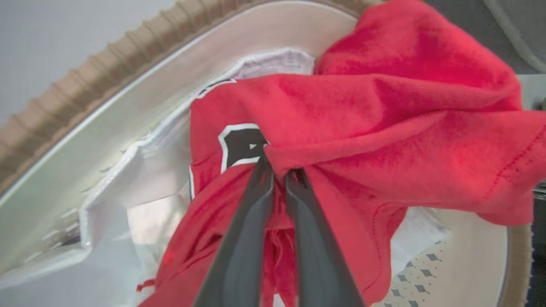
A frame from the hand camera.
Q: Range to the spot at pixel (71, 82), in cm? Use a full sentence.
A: Seen from the camera, the spot at pixel (71, 82) lies at a depth of 8.3 cm.
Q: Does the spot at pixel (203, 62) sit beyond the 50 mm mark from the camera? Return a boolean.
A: True
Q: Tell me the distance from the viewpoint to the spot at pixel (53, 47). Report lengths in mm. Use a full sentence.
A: Seen from the camera, the spot at pixel (53, 47) lies at a depth of 191 mm.
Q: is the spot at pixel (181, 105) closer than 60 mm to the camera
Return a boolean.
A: False
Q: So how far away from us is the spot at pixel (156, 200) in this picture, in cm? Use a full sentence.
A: In camera coordinates, the spot at pixel (156, 200) has a depth of 14.8 cm.
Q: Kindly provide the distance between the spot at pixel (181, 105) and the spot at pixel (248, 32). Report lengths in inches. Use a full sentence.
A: Between the spot at pixel (181, 105) and the spot at pixel (248, 32), the distance is 2.5 in.
